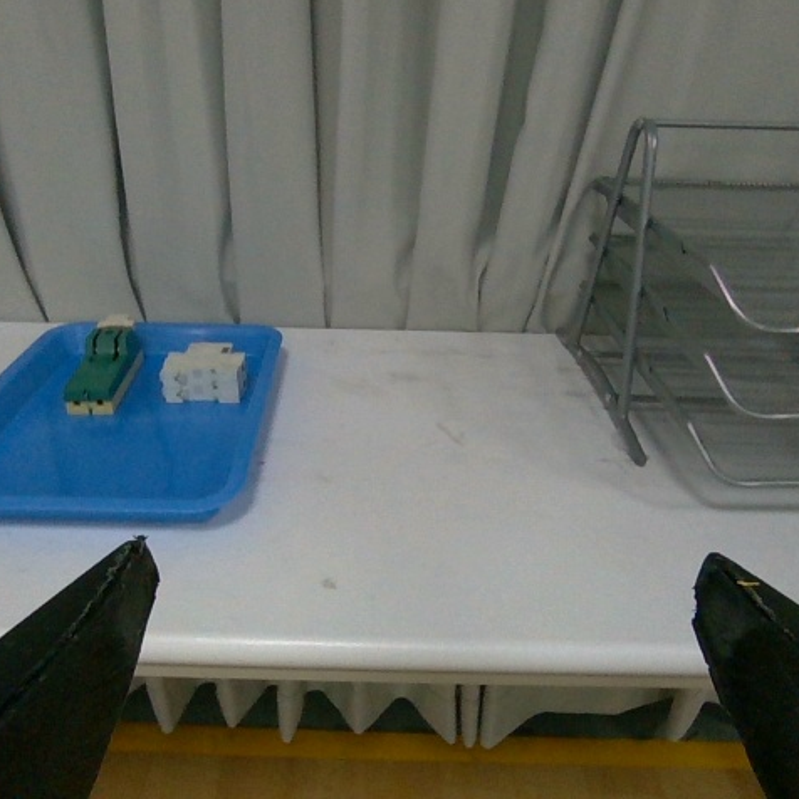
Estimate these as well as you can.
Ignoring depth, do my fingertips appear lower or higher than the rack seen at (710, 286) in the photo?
lower
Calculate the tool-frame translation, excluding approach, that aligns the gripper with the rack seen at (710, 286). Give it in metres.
right 0.241 metres, then down 0.090 metres
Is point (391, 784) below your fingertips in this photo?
yes
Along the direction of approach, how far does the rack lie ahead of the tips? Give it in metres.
0.366 metres
